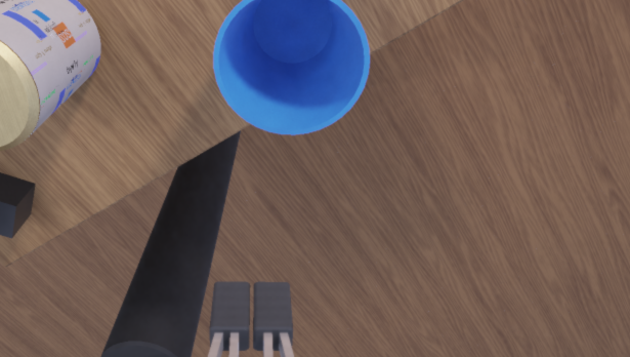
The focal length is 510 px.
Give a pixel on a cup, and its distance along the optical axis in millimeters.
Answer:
(291, 57), 364 millimeters

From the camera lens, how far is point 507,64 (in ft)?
3.674

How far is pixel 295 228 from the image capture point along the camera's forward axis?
1332 mm

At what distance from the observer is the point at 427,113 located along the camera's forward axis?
46.21 inches

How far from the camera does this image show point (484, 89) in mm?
1149

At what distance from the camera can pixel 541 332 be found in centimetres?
154.6

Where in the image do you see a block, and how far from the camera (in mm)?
[2, 204], 386 mm

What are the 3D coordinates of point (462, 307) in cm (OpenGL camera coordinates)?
(40.9, -35.8, -148.8)

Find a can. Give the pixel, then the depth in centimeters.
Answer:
(1,67), 25.2 centimeters

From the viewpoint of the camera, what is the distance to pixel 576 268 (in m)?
1.421

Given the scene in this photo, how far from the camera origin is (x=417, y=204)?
4.274ft

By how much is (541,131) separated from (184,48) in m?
1.039

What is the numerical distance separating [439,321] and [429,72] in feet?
2.481

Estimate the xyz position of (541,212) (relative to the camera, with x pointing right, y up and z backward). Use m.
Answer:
(0.556, -0.083, -1.325)

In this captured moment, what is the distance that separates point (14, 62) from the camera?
0.253 meters
